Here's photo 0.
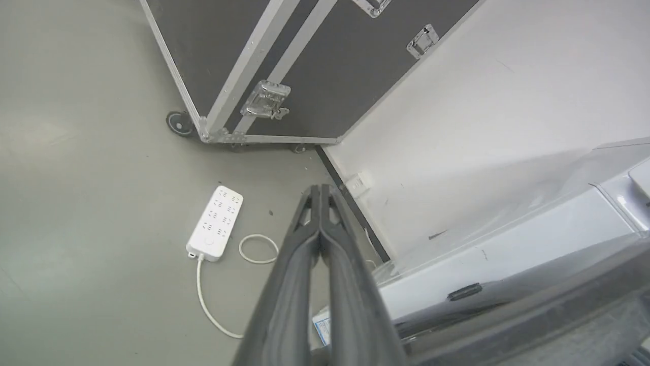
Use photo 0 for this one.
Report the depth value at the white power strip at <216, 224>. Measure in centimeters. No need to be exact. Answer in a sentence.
The camera is 76cm from the white power strip at <216, 224>.

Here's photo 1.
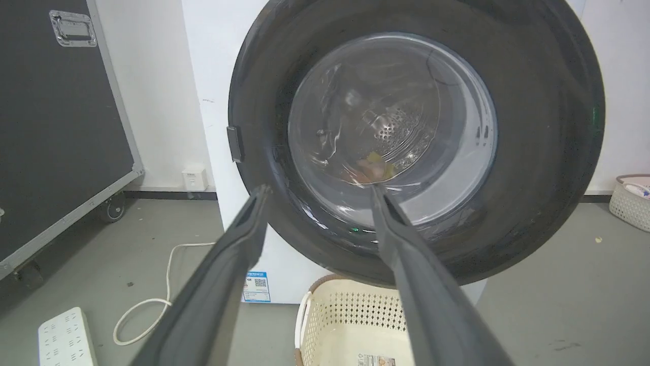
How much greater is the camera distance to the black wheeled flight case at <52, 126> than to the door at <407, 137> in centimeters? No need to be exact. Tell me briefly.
24cm behind.

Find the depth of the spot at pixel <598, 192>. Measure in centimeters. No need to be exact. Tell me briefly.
Estimated at 107cm.

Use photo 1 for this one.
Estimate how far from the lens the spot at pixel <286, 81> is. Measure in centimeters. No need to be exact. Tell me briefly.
Approximately 40cm.

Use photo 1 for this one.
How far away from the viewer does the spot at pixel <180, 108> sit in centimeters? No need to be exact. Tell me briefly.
About 99cm from the camera.

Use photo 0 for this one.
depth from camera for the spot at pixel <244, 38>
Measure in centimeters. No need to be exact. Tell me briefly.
Close to 69cm.

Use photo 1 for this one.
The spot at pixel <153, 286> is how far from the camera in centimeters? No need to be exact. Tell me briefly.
Roughly 74cm from the viewpoint.

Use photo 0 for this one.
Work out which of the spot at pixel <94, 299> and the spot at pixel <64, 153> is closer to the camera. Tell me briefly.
Closer: the spot at pixel <94, 299>

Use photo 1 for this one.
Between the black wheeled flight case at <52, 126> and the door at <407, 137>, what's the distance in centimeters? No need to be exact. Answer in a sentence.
It's about 101cm.

